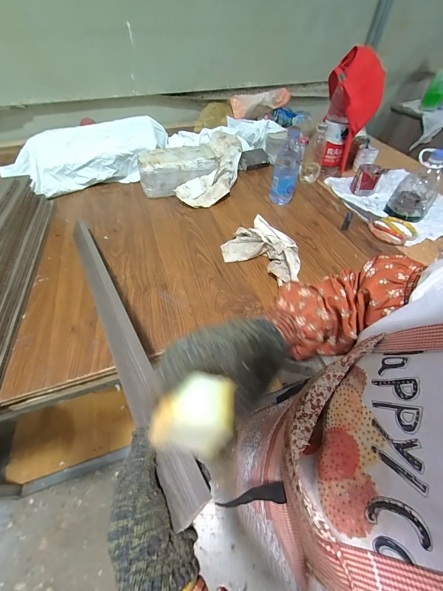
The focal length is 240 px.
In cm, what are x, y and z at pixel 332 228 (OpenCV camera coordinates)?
(31.6, -19.1, 68.3)

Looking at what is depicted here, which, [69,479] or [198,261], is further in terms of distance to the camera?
[69,479]

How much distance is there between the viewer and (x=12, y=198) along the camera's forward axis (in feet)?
1.893

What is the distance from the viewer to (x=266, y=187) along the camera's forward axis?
0.828 meters

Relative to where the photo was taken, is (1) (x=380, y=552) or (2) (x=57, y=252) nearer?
(1) (x=380, y=552)

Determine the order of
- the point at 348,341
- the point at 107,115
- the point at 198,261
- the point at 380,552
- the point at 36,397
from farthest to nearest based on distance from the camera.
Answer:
1. the point at 107,115
2. the point at 198,261
3. the point at 36,397
4. the point at 348,341
5. the point at 380,552

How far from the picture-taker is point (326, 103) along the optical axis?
1365 mm

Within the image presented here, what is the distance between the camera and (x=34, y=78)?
108.8cm

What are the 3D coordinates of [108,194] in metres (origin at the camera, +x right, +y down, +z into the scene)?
(-0.373, -0.334, 0.792)

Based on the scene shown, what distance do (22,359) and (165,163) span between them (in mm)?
605

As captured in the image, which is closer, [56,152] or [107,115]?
[56,152]

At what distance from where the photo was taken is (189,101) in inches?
45.39

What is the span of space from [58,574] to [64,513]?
0.563 ft

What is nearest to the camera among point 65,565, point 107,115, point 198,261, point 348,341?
point 348,341

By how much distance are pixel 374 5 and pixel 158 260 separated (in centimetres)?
212.4

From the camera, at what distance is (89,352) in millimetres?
436

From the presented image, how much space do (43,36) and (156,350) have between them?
53.52 inches

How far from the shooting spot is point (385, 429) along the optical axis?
0.186 m

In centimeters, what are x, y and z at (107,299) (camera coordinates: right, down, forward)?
(-18.9, 0.7, 39.4)

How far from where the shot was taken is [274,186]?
0.723 metres

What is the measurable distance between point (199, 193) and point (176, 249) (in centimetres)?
25.8

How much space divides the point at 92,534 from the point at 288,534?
3.500 ft

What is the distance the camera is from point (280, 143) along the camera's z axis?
2.790 feet
